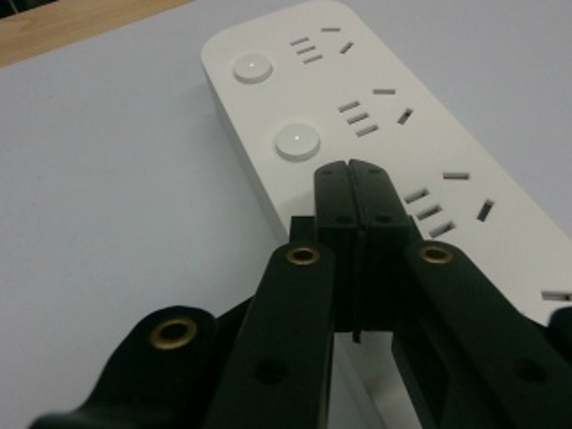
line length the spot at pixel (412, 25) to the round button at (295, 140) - 13 centimeters
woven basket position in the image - no woven basket in view
